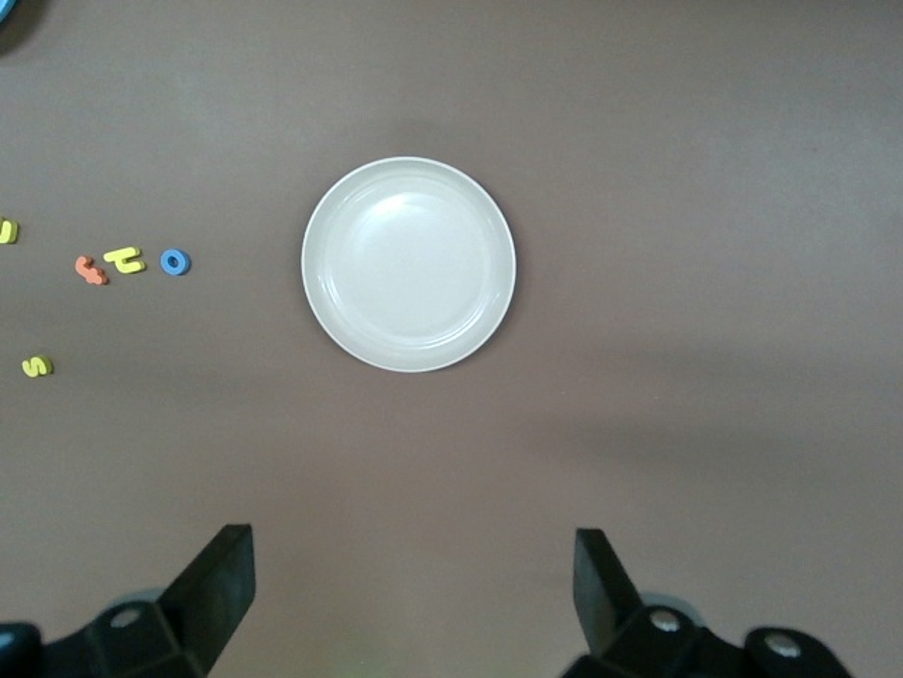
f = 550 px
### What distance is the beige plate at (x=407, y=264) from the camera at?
Depth: 52.3 centimetres.

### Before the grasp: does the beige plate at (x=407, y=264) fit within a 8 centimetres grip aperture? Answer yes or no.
no

